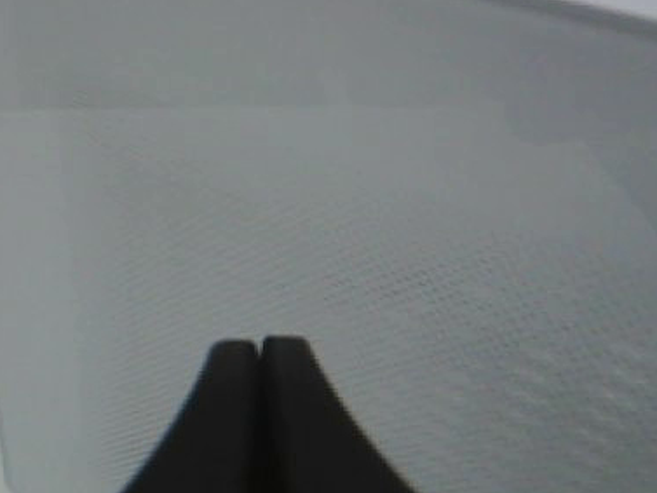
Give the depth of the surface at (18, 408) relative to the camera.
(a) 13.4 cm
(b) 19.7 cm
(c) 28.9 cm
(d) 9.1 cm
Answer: c
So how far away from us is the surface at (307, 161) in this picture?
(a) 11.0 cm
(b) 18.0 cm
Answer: b
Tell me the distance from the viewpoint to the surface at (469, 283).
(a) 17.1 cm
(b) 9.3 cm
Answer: a
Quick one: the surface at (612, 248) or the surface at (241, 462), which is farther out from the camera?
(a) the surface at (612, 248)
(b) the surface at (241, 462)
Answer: a
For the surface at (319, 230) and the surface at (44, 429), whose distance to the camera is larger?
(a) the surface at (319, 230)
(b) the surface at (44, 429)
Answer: b
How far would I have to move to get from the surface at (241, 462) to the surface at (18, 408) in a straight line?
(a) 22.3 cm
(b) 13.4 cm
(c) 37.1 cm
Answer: a
